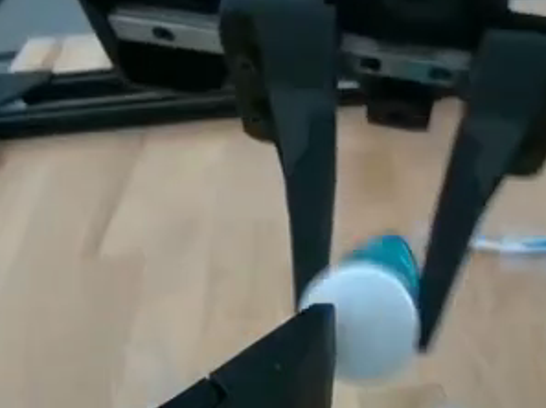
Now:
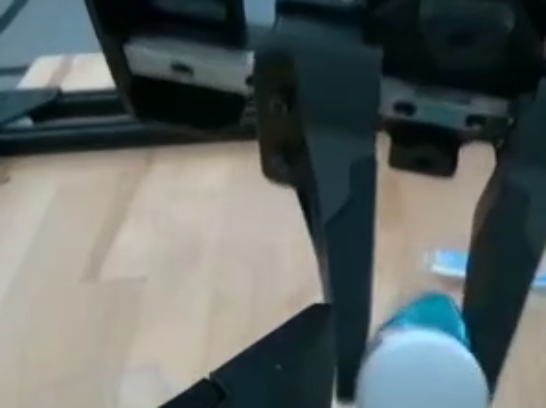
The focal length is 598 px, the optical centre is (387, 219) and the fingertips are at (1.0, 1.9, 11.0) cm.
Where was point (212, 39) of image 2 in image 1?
[190, 5]
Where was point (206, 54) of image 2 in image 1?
[186, 19]
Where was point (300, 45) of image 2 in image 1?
[261, 4]
